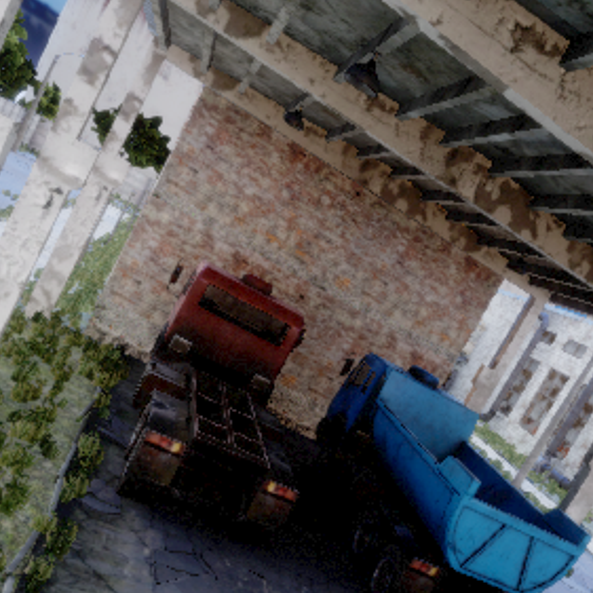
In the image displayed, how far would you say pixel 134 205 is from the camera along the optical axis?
260 ft

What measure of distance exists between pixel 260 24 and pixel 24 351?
28.2 feet

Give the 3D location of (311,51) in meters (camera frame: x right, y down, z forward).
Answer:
(0.37, -4.08, 12.61)

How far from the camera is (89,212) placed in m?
19.3

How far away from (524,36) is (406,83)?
15.5 ft

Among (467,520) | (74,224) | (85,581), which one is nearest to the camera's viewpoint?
(85,581)

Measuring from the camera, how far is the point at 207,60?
17060 millimetres

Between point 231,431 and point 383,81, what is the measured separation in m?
6.67

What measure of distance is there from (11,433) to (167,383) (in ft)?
10.7

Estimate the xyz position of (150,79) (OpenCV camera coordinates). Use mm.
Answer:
(-3496, -5278, 19042)

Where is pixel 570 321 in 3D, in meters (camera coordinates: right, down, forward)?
(21.49, 2.04, 50.64)

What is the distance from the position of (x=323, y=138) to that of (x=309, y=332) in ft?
18.6

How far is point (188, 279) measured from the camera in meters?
18.6

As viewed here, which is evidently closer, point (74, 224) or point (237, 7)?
point (237, 7)

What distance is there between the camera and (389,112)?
12.9 m

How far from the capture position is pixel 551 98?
7.12m

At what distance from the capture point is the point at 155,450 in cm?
1117

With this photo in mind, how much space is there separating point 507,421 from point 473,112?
146 feet

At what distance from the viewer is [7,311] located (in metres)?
12.5

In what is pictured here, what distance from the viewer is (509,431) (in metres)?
50.5

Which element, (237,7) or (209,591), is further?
(237,7)

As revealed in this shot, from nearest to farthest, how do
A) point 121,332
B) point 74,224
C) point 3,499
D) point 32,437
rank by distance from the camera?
1. point 3,499
2. point 32,437
3. point 74,224
4. point 121,332

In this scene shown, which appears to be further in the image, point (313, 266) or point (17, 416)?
point (313, 266)
